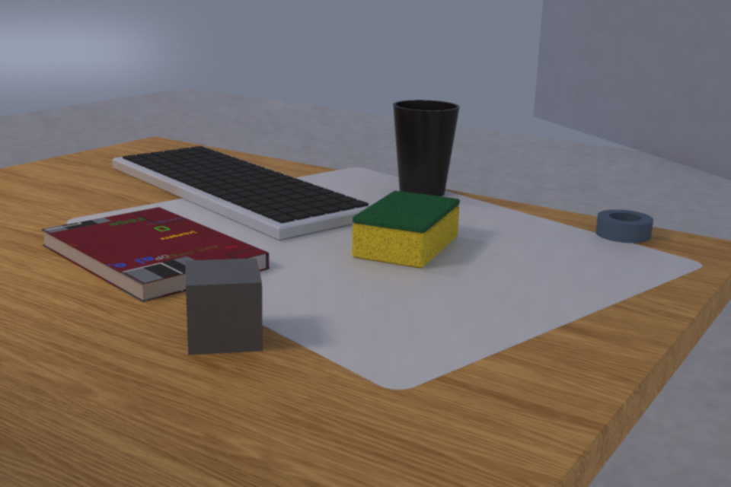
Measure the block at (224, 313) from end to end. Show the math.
True size ~ 6.8 cm
Edges: (222, 260), (226, 352)
Size in the image = sqrt((226 - 222)**2 + (352 - 260)**2) = 92 px
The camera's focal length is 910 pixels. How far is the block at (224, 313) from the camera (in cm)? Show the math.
Distance from the camera = focal length * true size / size in the image = 910 * 6.8 / 92 = 67.3 cm
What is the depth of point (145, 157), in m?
1.125
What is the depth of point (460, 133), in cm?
559.5
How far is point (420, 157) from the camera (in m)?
1.019
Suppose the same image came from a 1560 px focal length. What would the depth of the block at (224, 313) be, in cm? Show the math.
Distance from the camera = focal length * true size / size in the image = 1560 * 6.8 / 92 = 115.3 cm
